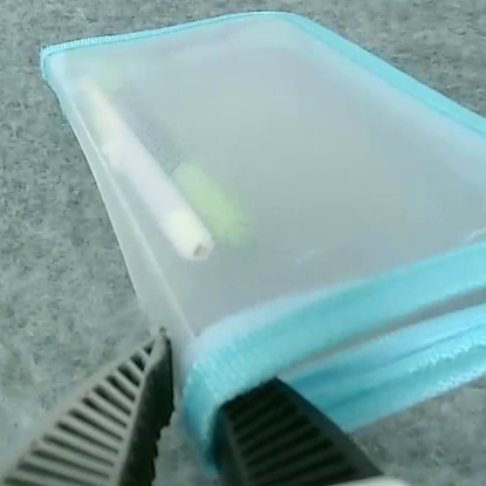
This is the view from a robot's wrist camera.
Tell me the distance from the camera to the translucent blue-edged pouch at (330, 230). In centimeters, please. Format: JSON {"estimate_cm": 19}
